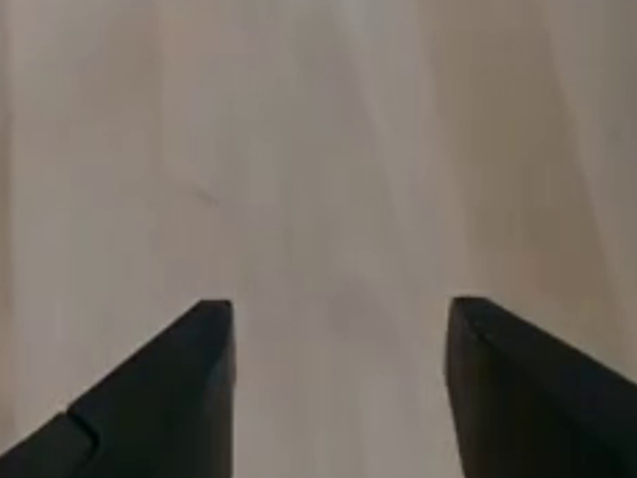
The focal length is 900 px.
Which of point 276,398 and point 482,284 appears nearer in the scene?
point 276,398

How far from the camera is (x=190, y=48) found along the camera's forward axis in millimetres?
291

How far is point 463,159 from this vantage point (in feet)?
0.990

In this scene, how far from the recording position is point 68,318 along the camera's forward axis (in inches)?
10.05

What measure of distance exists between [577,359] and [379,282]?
0.194 m

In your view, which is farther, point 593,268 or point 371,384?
point 593,268

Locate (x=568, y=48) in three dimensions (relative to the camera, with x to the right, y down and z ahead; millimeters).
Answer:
(89, -69, 327)

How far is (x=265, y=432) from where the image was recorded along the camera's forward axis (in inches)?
10.19

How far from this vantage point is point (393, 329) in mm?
278

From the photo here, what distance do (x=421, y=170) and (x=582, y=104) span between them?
0.224 ft

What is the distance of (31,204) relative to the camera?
263 mm

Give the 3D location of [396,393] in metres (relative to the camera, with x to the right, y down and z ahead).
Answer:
(0.022, 0.045, 0.271)

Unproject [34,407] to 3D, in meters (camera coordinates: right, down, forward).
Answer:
(-0.078, 0.046, 0.246)

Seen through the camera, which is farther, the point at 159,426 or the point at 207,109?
the point at 207,109

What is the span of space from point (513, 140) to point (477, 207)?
1.16 inches

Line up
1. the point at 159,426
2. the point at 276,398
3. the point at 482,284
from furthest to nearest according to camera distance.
the point at 482,284 → the point at 276,398 → the point at 159,426

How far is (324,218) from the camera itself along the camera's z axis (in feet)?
0.930

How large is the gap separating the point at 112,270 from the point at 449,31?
14.5 centimetres

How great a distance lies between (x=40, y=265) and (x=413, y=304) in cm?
11.3

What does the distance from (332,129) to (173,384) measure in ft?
0.722

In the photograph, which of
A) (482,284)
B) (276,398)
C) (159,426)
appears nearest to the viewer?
(159,426)

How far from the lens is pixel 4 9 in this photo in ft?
0.919

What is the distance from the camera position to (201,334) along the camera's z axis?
0.094 metres
